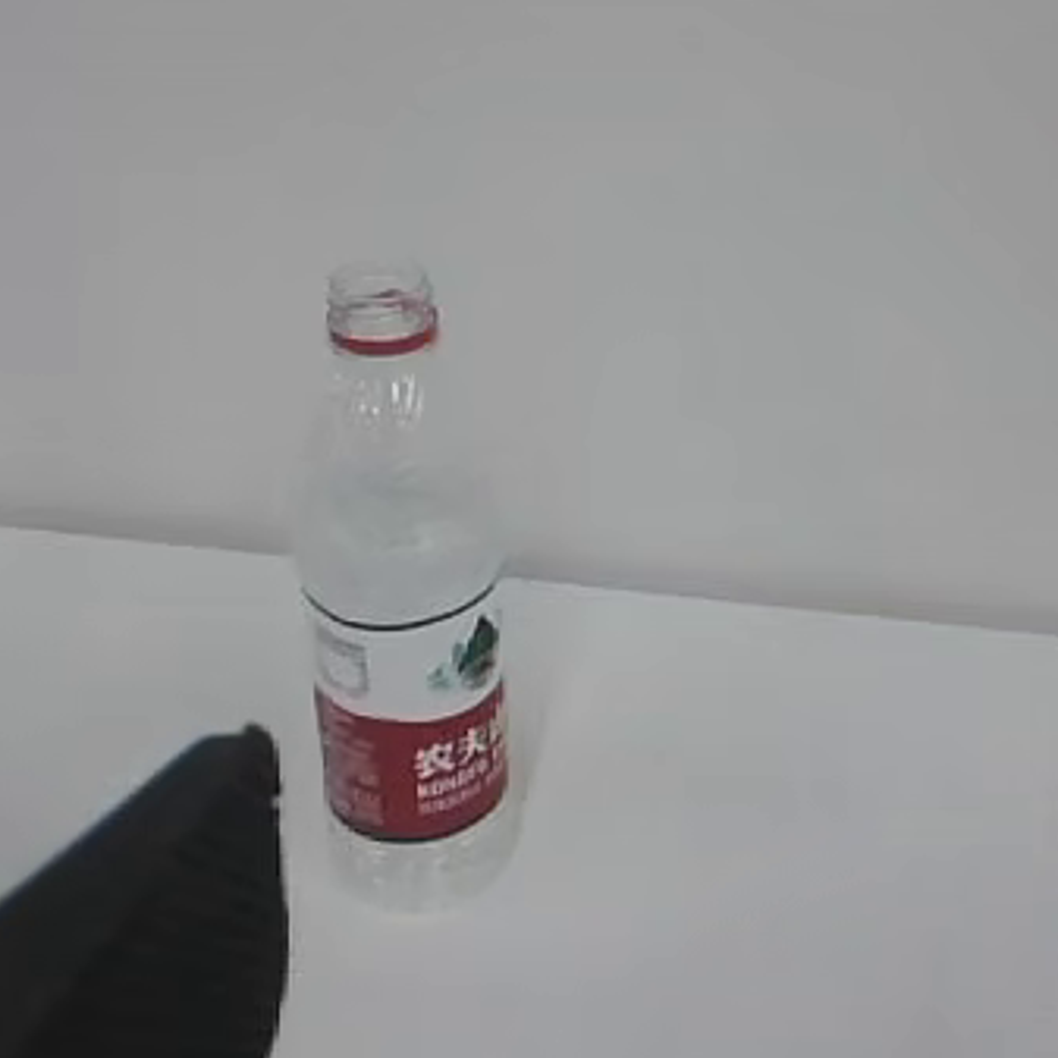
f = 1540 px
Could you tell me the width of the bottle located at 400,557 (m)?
0.057 m

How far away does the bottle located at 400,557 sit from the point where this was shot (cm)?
45.9 cm

